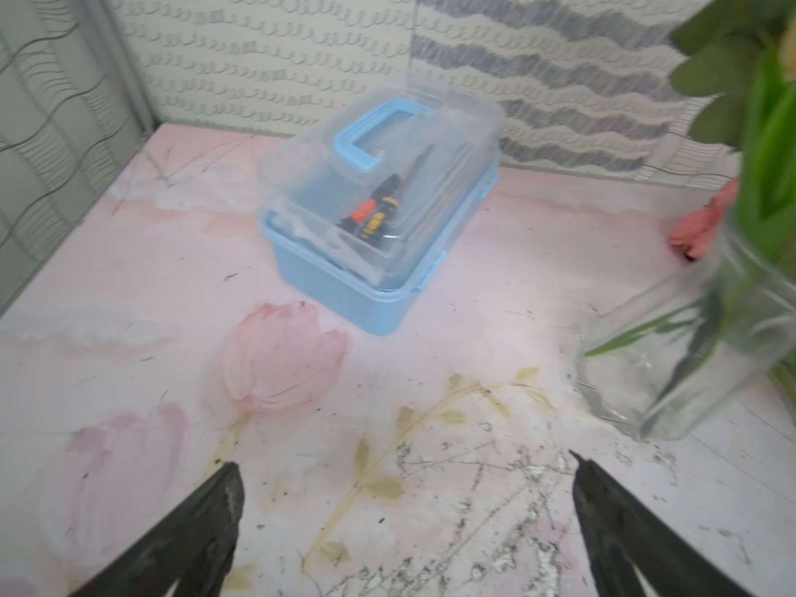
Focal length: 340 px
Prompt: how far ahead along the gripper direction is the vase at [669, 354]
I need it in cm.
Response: The forward distance from the fingertips along the approach axis to the vase at [669, 354] is 13.8cm.

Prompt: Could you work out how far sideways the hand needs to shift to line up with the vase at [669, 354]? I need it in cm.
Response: For the fingers to line up with the vase at [669, 354], the hand should shift 19.2cm right.

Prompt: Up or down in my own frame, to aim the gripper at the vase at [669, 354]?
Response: For pointing at the vase at [669, 354], the required vertical shift in the gripper's frame is down.

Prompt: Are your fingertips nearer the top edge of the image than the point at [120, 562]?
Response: Yes.

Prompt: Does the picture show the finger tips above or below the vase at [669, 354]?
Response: The finger tips appear below the vase at [669, 354] in the picture.

